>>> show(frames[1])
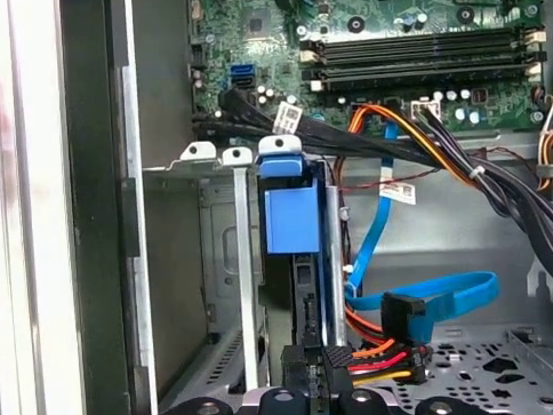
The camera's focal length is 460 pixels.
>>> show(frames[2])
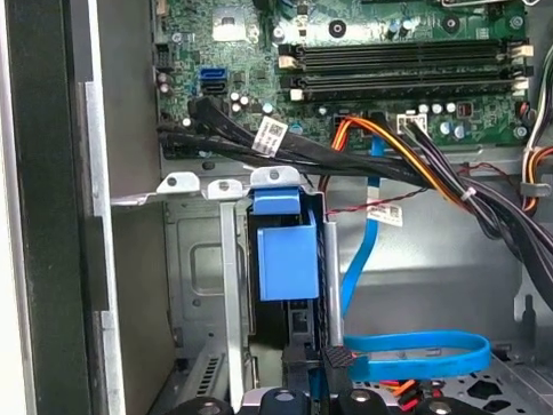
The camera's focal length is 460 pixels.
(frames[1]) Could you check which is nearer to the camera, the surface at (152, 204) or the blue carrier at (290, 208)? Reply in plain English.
Between the surface at (152, 204) and the blue carrier at (290, 208), the one more in the foreground is the blue carrier at (290, 208).
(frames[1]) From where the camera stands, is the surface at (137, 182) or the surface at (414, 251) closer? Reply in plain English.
From the camera's viewpoint, the closer of the surface at (137, 182) and the surface at (414, 251) is the surface at (137, 182).
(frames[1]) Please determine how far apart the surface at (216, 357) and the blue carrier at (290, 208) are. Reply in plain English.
The straight-line distance between the surface at (216, 357) and the blue carrier at (290, 208) is 13.9 centimetres.
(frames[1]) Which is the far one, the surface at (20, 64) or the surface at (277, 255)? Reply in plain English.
When the surface at (20, 64) and the surface at (277, 255) are compared by camera distance, the farther is the surface at (20, 64).
